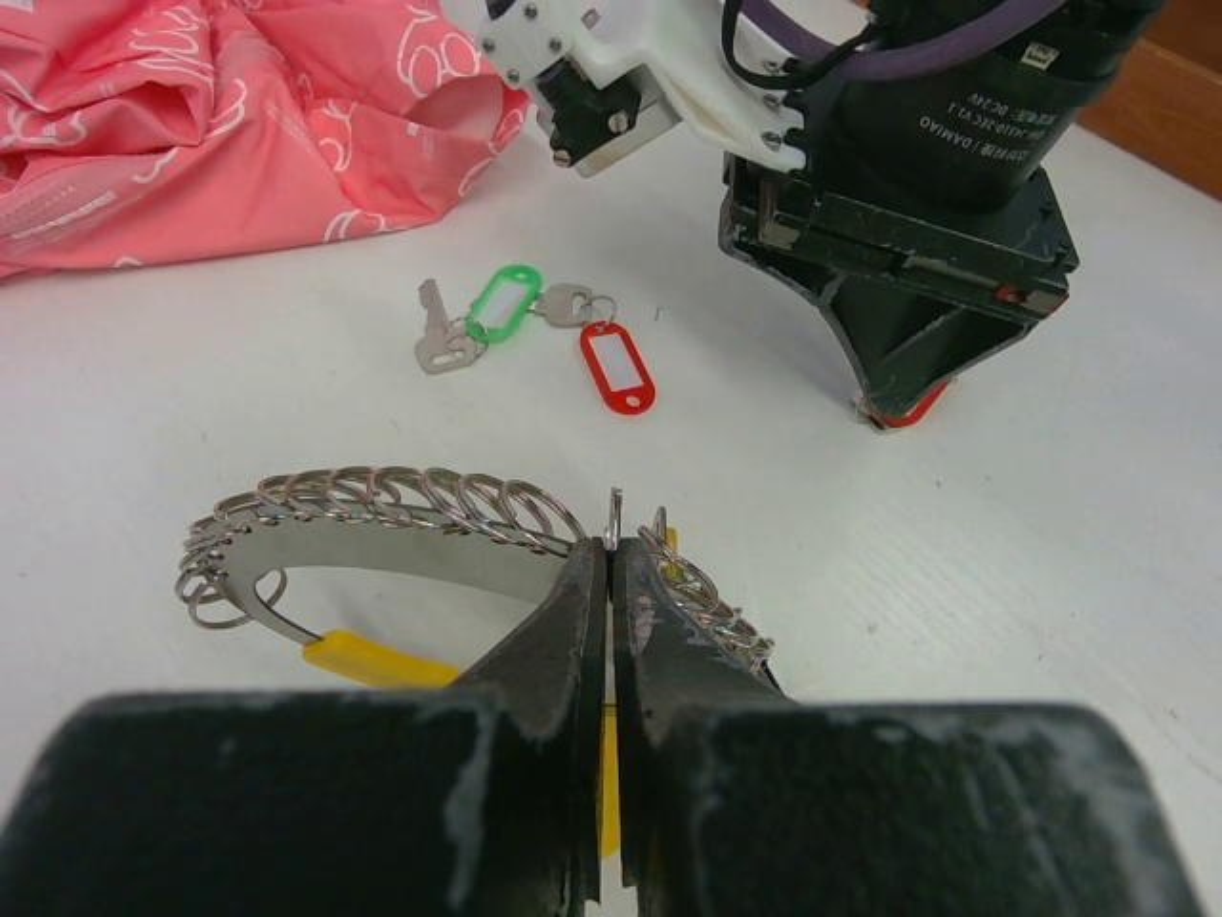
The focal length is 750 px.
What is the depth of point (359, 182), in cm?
34.9
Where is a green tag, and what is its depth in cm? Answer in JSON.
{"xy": [516, 285], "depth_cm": 33.0}
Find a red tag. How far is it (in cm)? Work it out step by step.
Pixel: (617, 367)
Endpoints: (593, 378), (639, 357)
Size in the image = √((639 - 593)² + (378 - 357)²) = 51 px
Real size ≈ 2.2 cm
Distance from the camera = focal length · real size / size in the image = 750 · 2.2 / 51 = 32.4 cm
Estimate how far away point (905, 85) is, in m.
0.18
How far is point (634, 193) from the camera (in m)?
0.37
